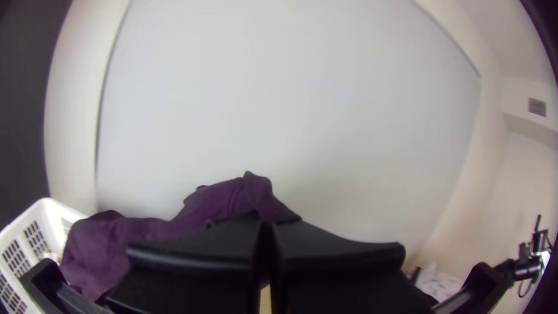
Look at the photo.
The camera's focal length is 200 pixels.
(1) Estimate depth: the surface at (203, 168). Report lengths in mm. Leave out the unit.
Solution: 694
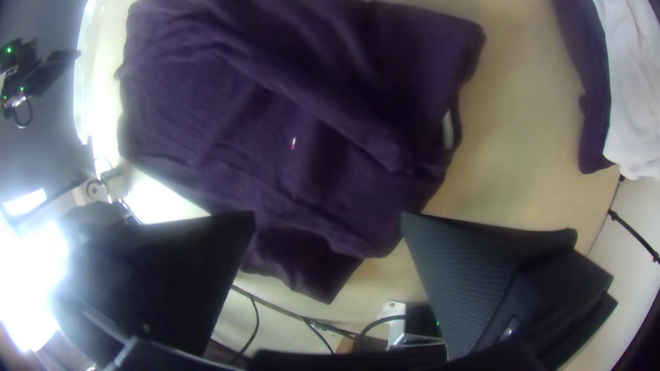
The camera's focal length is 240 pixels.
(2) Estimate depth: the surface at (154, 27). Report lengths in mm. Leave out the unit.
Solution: 266
